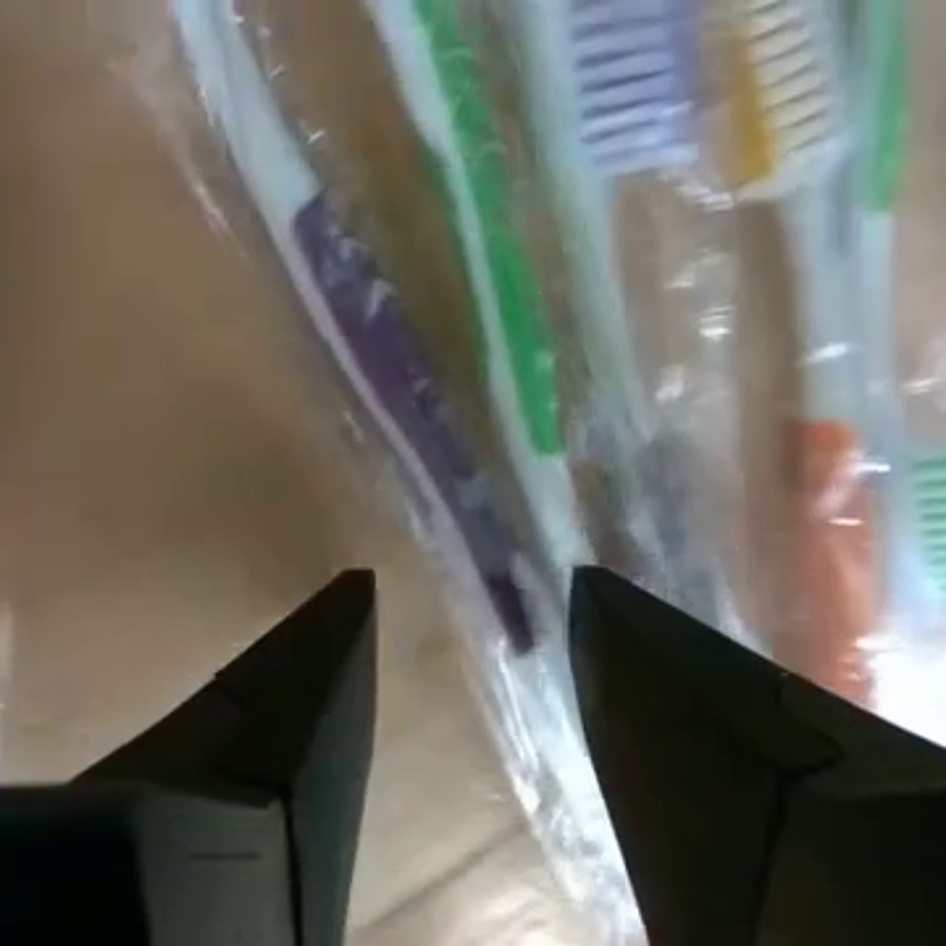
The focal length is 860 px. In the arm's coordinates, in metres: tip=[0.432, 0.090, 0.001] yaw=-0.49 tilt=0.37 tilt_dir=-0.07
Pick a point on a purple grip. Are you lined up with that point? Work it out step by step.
Purple grip: at (403, 356)
Where the gripper would land: (479, 600)
Error right in the image ≈ -0.012 m
Error up in the image ≈ 0.032 m
Image right, in the arm's axes = (cos(yaw), sin(yaw)) = (cos(-0.49), sin(-0.49)) = (0.882, -0.471)
Image up, in the arm's axes = (-sin(yaw), cos(yaw)) = (0.471, 0.882)
Move = error right × image right + error up × image up = -0.012 × (0.882, -0.471) + 0.032 × (0.471, 0.882) = (0.004, 0.034) m
New position = tip + move = (0.432, 0.090) + (0.004, 0.034) = (0.436, 0.124) m
Distance to move = √(0.004² + 0.034²) = 0.034 m
Lined up (within 0.02 m)? 0.034 ≥ 0.02, so no
